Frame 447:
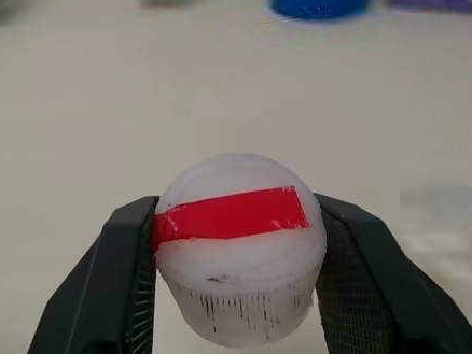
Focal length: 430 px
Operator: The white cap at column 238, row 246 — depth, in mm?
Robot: 76 mm
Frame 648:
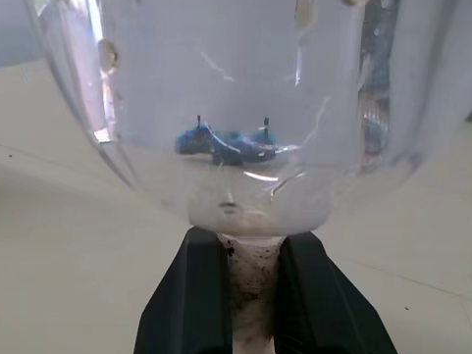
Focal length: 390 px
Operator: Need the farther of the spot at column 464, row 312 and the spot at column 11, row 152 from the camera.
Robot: the spot at column 11, row 152
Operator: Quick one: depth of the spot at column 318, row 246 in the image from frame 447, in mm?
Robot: 80 mm
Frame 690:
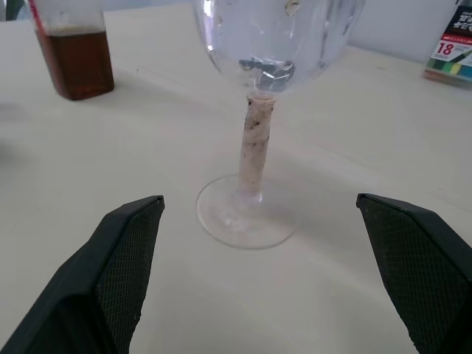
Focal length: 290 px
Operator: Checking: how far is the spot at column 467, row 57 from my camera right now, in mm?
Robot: 402 mm
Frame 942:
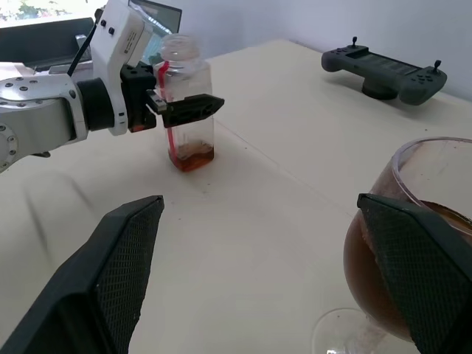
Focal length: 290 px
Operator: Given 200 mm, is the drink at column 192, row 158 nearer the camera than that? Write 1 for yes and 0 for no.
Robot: 0
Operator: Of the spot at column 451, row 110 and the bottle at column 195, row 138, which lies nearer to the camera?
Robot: the bottle at column 195, row 138
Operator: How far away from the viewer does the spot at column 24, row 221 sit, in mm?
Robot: 311 mm
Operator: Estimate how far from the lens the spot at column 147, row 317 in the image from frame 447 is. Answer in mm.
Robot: 70 mm
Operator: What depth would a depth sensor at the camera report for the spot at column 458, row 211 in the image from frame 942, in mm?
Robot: 151 mm
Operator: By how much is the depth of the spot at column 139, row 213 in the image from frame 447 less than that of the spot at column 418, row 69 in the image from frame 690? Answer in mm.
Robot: 394 mm
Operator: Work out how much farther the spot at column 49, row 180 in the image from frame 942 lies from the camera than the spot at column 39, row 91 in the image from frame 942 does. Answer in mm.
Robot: 125 mm
